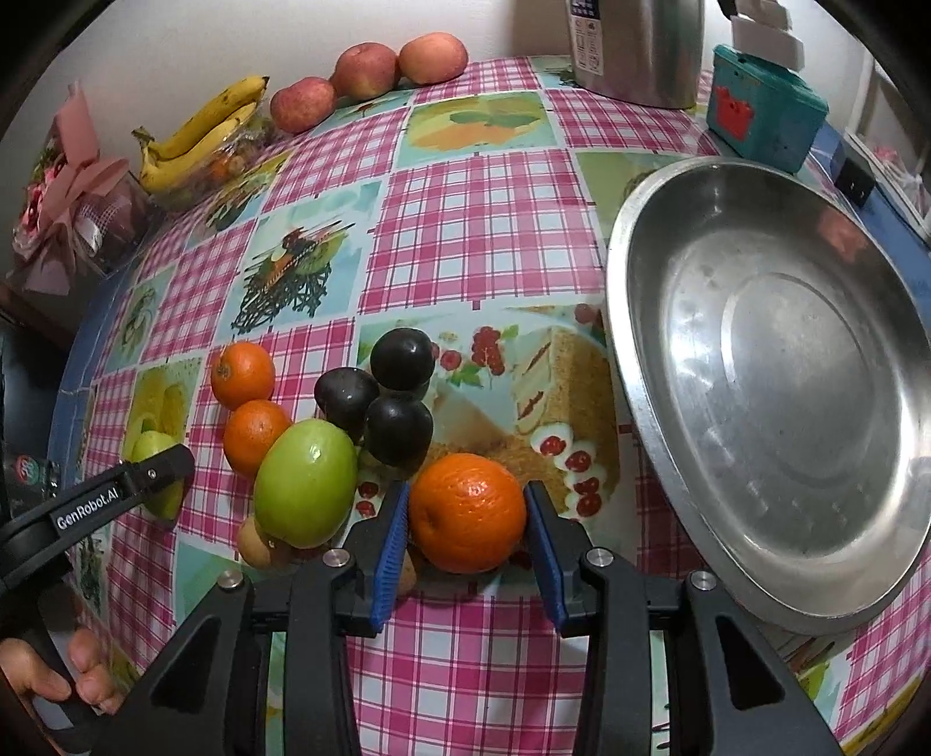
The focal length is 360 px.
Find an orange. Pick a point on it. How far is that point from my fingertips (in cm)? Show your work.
Where the fingertips would meet: at (466, 498), depth: about 12.9 cm
Orange: at (466, 512), depth: about 9.6 cm
Forward = object depth - fingertip depth = 9.6 - 12.9 = -3.3 cm
Right of the fingertips: about 0.0 cm
Down from the fingertips: about -0.5 cm
Distance = sqrt(forward^2 + right^2 + down^2) = sqrt((-3.3)^2 + 0.0^2 + (-0.5)^2) = 3.3 cm
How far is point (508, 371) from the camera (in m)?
0.142
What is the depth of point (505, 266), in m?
0.159
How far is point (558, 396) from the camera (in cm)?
13.4
